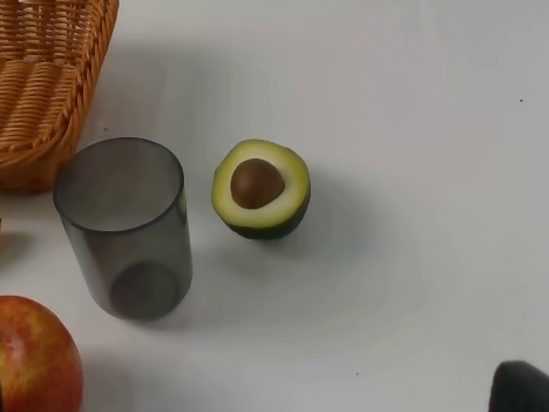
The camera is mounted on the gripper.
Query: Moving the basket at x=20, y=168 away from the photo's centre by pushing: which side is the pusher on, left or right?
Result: Right.
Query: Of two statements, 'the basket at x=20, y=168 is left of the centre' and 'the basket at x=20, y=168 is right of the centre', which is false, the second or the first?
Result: The second.
